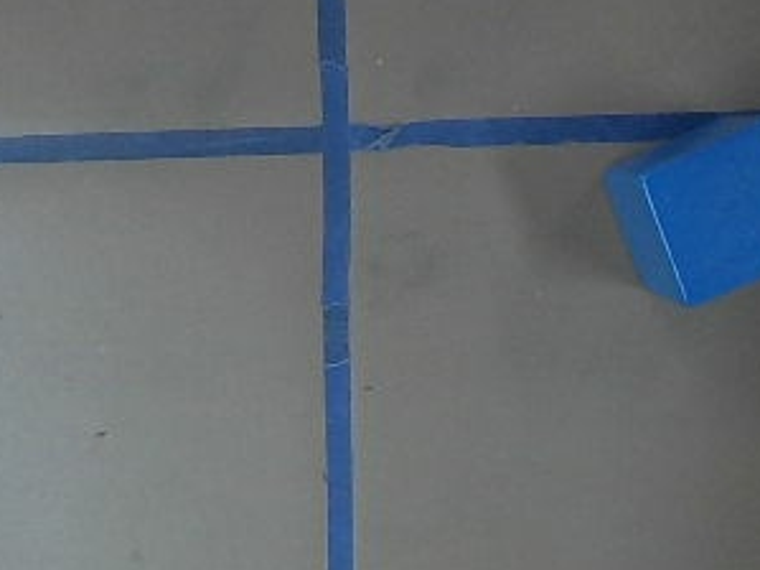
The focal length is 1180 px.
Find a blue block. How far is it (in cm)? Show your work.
Position in the image: (715, 215)
Edge pixels: (685, 136), (744, 283)
Size in pixels = sqrt((744 - 685)^2 + (283 - 136)^2) = 158 px
Physical size: about 5.3 cm
Distance from the camera = focal length * physical size / size in pixels = 1180 * 5.3 / 158 = 39.6 cm
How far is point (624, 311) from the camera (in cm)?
45.2
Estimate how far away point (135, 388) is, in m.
0.462
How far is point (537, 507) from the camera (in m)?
0.472
